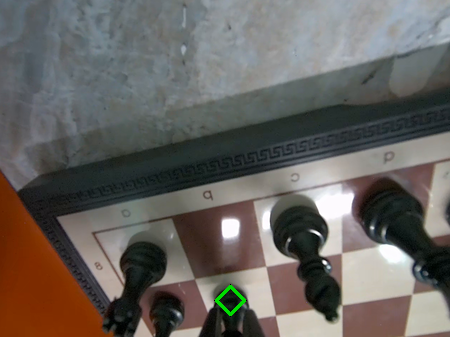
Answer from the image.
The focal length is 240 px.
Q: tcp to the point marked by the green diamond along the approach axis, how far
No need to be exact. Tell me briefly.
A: About 1 centimetre, forward only.
